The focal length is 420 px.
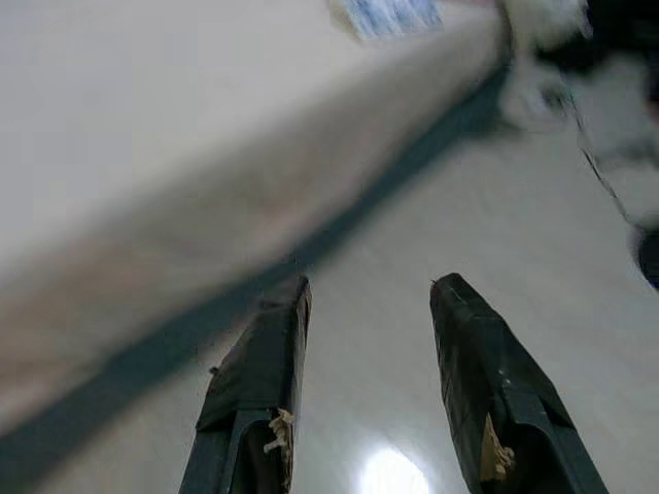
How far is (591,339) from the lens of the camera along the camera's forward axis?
907mm

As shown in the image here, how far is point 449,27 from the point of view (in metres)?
0.935

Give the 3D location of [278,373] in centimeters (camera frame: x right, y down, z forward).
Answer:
(-0.8, 2.1, 6.8)

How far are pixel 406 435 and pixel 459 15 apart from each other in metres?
0.916

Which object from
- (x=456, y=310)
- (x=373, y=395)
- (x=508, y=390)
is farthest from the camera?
(x=373, y=395)

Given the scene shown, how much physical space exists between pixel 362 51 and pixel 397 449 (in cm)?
80.2

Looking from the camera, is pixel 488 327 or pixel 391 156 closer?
pixel 488 327

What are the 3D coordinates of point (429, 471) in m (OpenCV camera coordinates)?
(0.183, 0.412, 0.744)

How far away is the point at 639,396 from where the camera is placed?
0.839 metres

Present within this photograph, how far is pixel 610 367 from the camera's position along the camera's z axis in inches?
34.22

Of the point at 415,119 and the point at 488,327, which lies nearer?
the point at 488,327

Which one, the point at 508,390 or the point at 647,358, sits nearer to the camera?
the point at 508,390

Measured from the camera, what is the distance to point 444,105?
98.8 centimetres

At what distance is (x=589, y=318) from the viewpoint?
0.939m

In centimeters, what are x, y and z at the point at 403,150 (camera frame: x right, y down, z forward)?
(17.3, -21.4, 96.4)

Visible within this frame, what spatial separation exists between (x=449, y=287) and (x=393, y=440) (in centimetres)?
78.2

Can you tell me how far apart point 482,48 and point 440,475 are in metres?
0.932

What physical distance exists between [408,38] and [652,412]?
0.928 m

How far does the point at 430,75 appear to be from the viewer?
2.938 feet

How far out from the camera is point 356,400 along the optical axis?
833 mm

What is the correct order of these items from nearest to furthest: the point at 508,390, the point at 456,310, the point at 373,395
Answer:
the point at 508,390 < the point at 456,310 < the point at 373,395

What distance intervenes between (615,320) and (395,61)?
2.486 feet

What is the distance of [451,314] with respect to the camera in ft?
0.291
